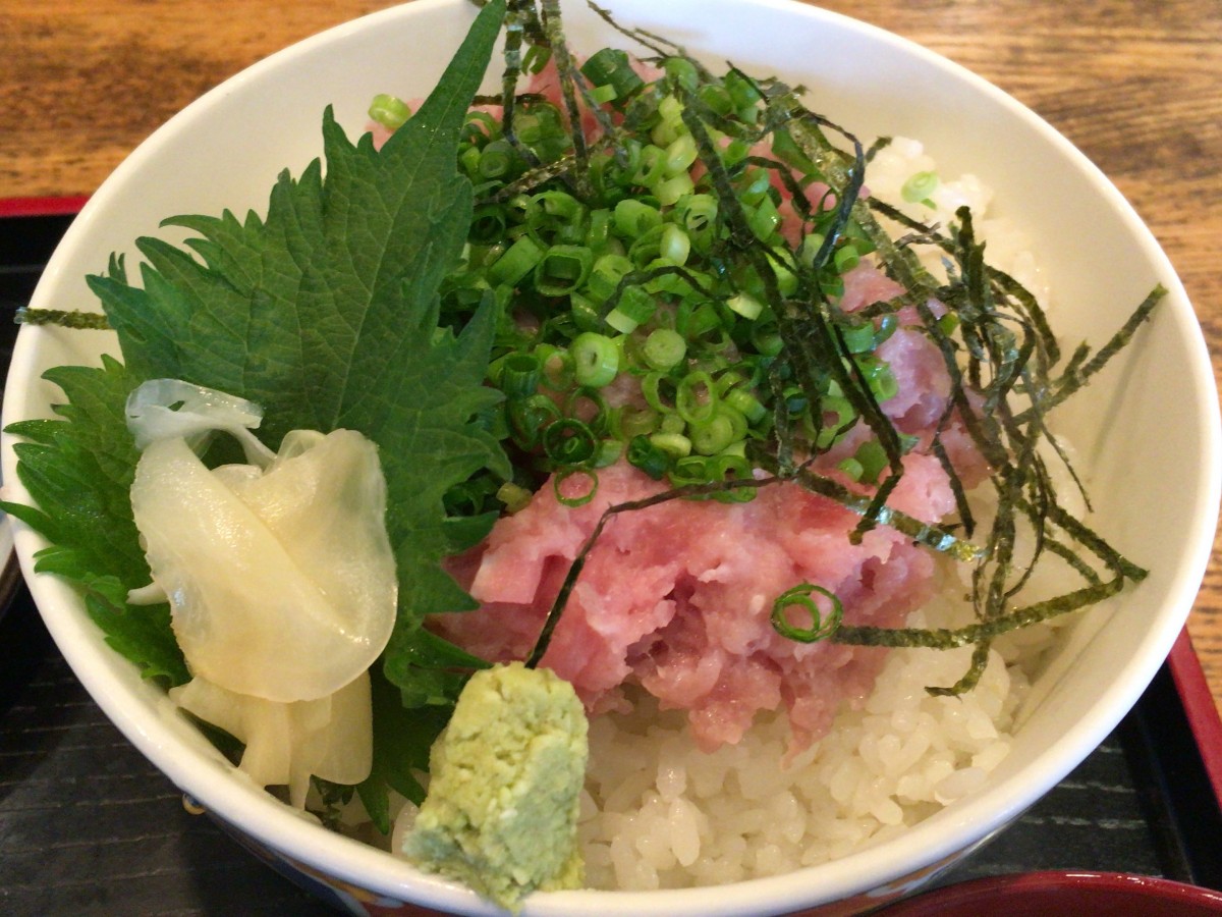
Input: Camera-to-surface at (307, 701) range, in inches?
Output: 5.4 inches.
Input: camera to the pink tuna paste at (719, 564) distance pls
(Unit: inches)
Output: 5.8 inches.
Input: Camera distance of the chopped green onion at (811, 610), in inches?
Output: 5.8 inches.
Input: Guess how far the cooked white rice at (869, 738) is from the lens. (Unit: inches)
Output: 6.3 inches.
